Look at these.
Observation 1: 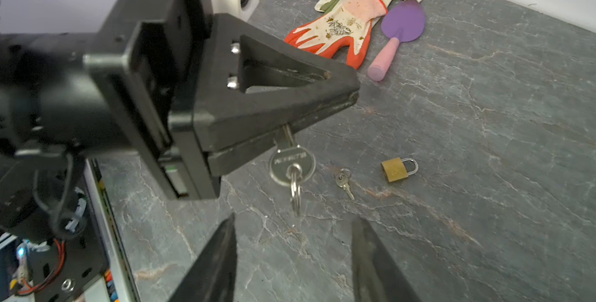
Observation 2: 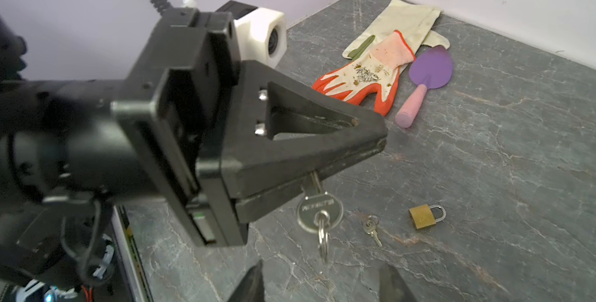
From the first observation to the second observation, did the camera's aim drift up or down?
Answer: up
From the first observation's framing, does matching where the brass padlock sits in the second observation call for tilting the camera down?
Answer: no
